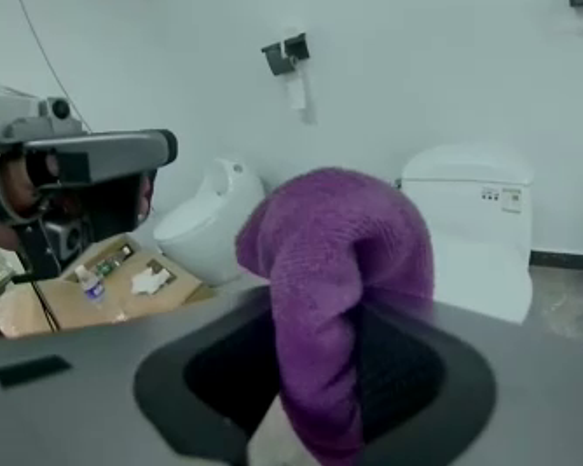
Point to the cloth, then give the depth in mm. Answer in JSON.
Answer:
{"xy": [336, 253], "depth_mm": 81}

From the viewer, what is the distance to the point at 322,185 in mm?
90

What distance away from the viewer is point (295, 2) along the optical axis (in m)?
0.79

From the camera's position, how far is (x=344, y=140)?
1125 millimetres

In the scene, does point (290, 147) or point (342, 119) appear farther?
point (290, 147)

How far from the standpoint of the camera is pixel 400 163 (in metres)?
1.02

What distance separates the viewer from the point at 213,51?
1233 millimetres

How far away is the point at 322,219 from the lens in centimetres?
8.3

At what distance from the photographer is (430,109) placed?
796 millimetres

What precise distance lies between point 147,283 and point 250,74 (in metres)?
1.09

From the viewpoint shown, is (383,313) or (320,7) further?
(320,7)

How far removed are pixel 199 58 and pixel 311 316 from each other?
1.75 meters

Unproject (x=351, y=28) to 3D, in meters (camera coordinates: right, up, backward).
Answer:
(0.217, 0.740, -0.753)

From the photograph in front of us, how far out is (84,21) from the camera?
103.7 cm

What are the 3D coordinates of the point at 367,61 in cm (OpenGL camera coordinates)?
(28.3, 62.8, -81.1)

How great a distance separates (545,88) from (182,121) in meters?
2.01

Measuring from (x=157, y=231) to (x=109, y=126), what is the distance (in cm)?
74.7

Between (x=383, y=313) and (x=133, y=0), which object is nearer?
(x=383, y=313)
